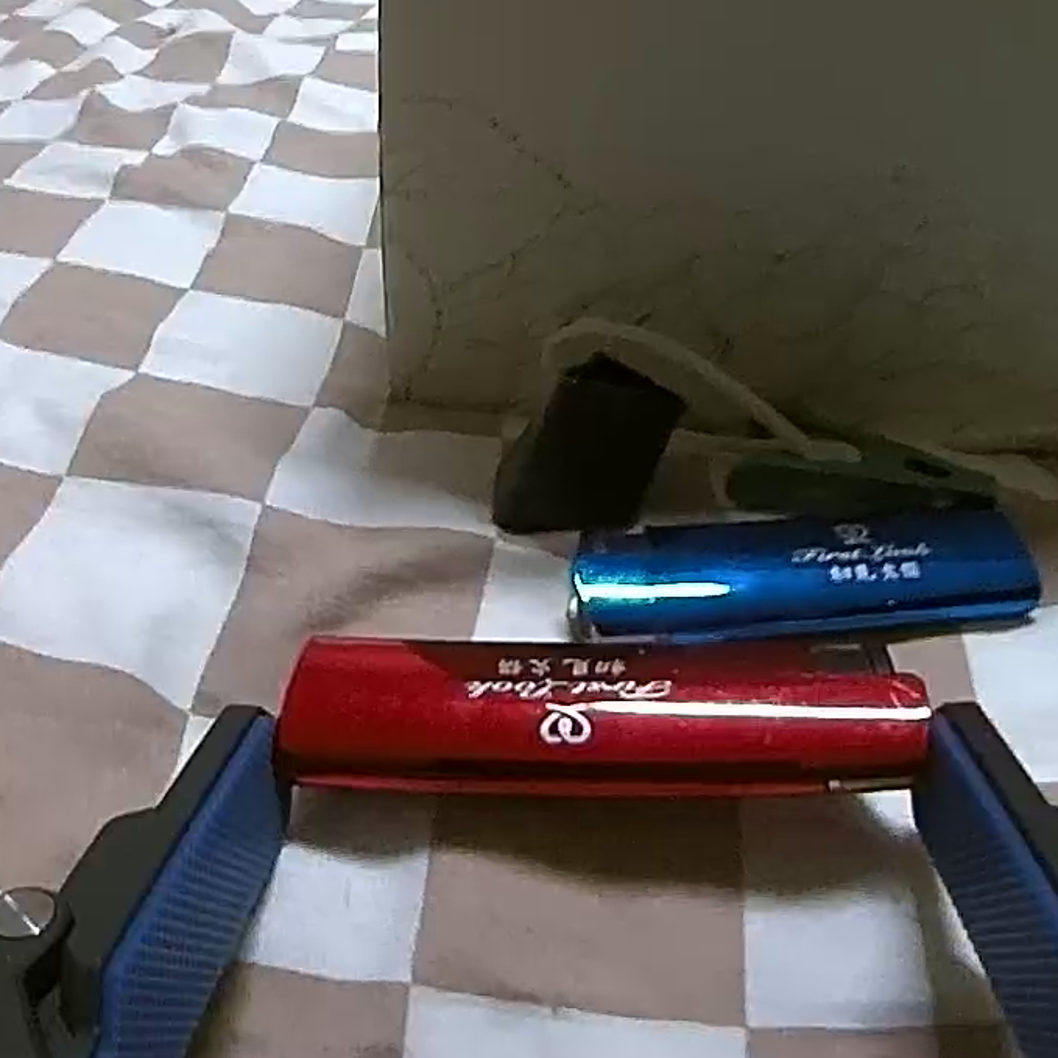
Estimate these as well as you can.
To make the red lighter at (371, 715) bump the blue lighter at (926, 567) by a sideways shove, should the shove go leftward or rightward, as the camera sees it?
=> Rightward.
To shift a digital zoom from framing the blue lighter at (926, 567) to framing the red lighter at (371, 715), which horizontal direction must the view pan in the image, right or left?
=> Left.
